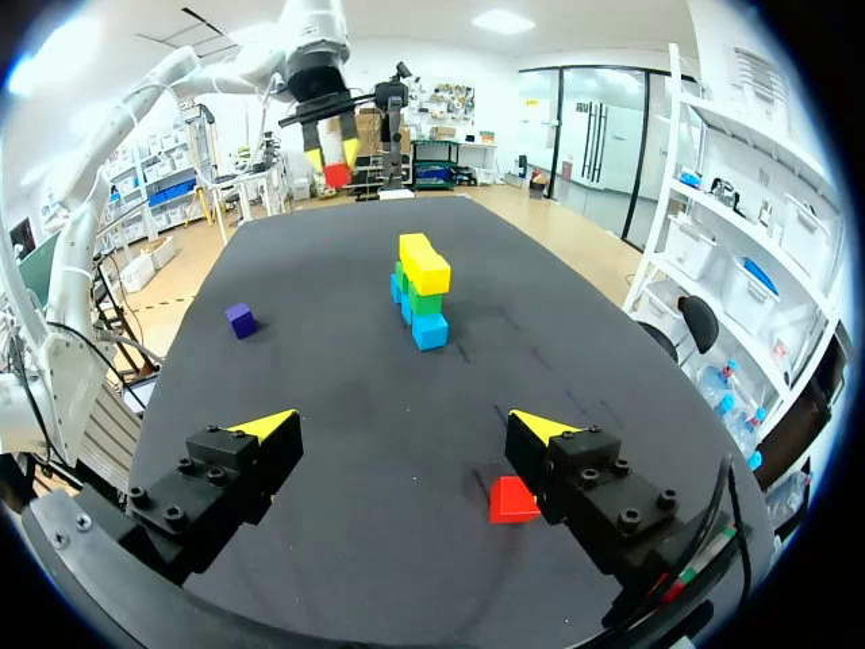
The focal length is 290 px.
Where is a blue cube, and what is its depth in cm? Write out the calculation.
Position in the image: (427, 327)
Opposite edges: (428, 315), (433, 348)
Apparent size = √((433 − 428)² + (348 − 315)²) = 33 px
Physical size ≈ 3.7 cm
Distance = focal length × physical size / apparent size = 290 × 3.7 / 33 = 32.5 cm
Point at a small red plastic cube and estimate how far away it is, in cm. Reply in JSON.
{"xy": [511, 500], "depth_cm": 15.3}
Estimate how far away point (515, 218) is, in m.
3.024
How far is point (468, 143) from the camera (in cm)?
396.3
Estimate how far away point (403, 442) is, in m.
0.222
